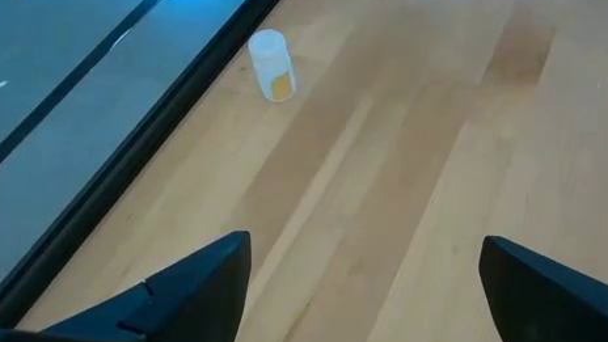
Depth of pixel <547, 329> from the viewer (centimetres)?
Around 7.6 cm.

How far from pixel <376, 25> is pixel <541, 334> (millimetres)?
Around 417 mm.

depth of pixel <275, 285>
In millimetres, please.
Around 319 mm.

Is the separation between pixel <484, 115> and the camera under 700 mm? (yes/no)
Yes.

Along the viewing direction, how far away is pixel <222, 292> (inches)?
Around 3.3 in.

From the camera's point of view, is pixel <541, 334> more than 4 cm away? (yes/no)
Yes.

